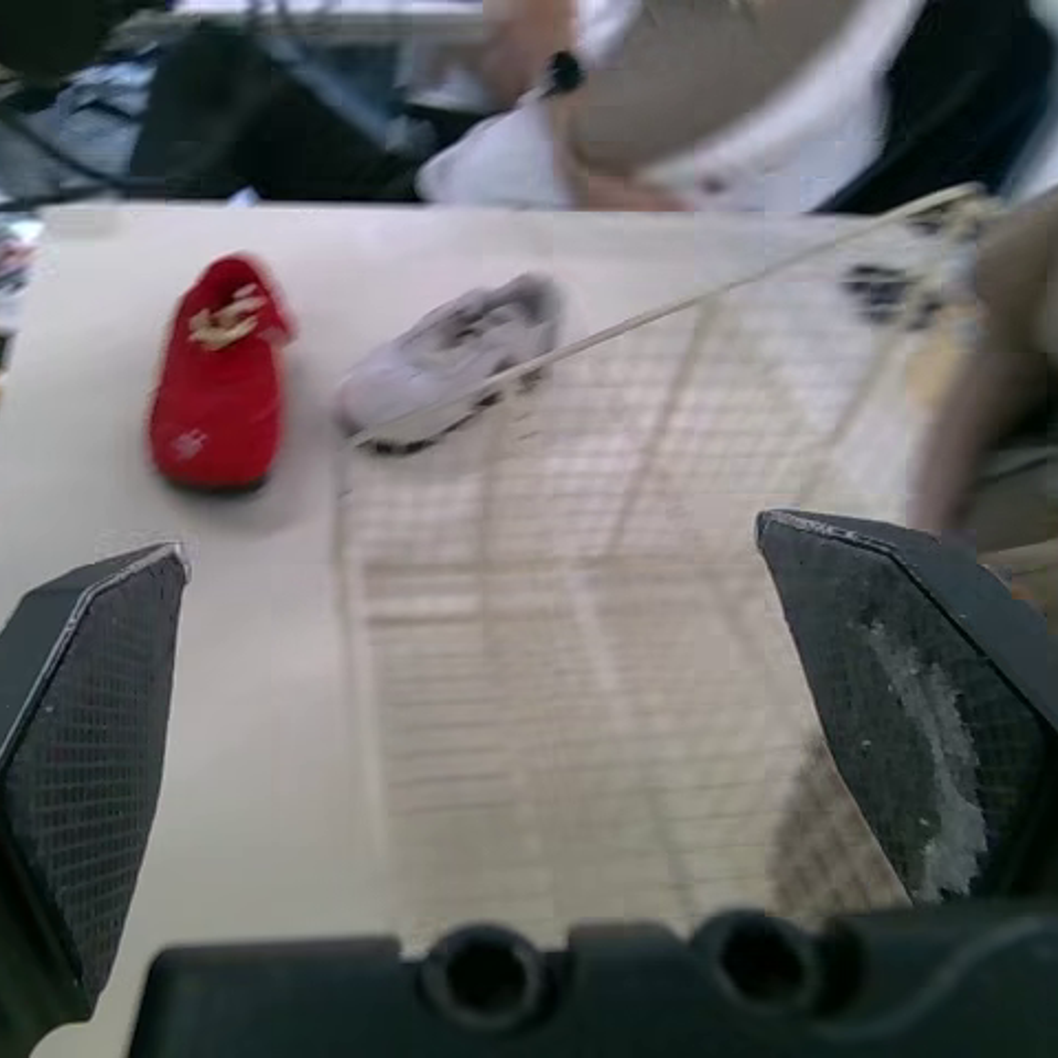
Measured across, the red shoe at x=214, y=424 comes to 6.5 centimeters.
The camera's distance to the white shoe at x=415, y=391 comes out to 48.5 centimeters.
